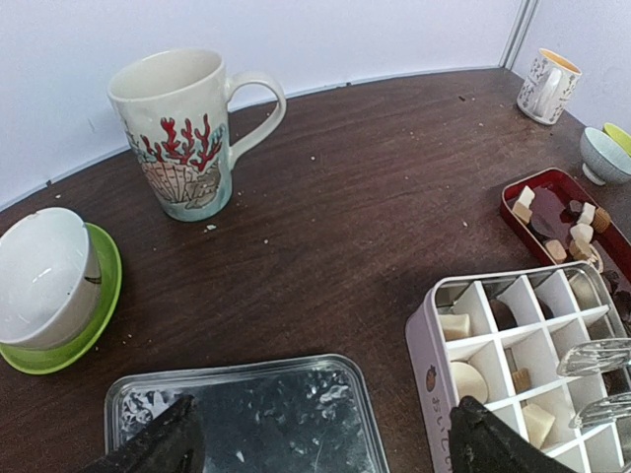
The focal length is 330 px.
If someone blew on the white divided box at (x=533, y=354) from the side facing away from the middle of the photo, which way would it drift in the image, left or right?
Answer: left
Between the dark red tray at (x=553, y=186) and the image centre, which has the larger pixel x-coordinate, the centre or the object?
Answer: the object
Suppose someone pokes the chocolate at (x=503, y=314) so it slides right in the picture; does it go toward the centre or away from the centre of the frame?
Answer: away from the centre
